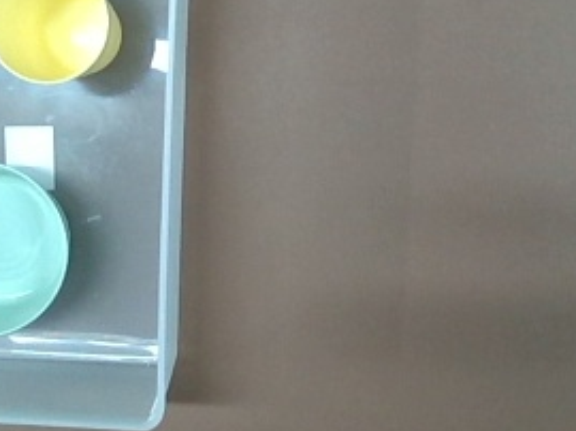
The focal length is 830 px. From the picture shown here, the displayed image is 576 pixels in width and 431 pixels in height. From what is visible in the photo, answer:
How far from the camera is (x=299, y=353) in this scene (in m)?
0.61

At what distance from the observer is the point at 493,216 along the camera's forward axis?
23.33 inches

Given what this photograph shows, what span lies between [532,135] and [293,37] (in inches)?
7.27

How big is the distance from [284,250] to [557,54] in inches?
9.48

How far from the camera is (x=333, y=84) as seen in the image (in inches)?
23.09

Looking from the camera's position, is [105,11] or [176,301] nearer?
[105,11]

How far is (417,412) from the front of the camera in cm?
61.2

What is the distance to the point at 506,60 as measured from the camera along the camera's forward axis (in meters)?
0.58

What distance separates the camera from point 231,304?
0.61 m

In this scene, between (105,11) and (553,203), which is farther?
(553,203)

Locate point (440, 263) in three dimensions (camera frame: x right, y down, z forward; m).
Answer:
(0.111, 0.034, 0.598)

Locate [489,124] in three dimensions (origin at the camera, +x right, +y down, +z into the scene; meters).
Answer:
(0.144, -0.065, 0.585)

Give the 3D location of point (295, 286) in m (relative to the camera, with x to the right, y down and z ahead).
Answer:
(0.006, 0.051, 0.604)

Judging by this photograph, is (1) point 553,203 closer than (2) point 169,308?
No

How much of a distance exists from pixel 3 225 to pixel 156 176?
11.7 cm

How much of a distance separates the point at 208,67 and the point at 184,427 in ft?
0.87

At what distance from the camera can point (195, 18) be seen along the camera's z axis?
586 millimetres

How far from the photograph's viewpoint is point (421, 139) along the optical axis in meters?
0.59

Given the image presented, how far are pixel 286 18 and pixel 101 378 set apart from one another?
0.933ft

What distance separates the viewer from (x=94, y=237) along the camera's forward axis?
1.990 feet

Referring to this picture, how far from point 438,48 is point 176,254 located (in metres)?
0.23
